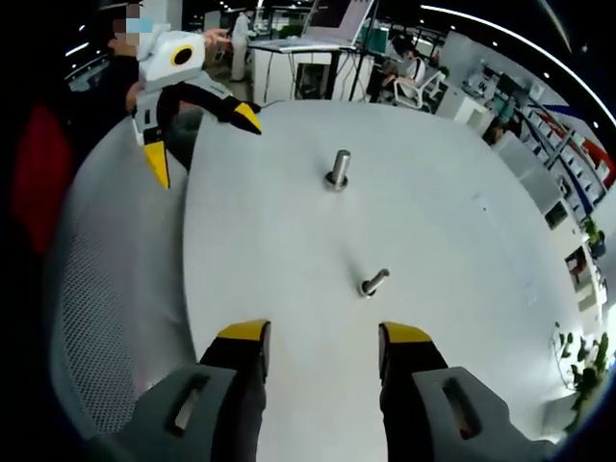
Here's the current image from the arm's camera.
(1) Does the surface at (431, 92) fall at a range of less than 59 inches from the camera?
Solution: No
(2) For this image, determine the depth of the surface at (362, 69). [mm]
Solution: 1574 millimeters
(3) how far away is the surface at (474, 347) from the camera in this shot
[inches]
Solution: 7.6 inches
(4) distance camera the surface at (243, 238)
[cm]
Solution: 24.6 centimeters
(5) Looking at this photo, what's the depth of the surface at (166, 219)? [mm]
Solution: 243 millimeters
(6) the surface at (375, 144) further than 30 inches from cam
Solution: No
